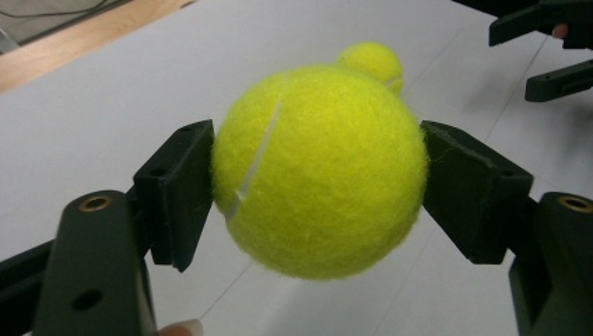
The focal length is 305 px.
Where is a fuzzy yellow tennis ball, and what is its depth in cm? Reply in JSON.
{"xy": [320, 170], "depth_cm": 7.9}
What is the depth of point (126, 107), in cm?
29.1
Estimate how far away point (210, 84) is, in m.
0.32
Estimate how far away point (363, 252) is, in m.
0.09
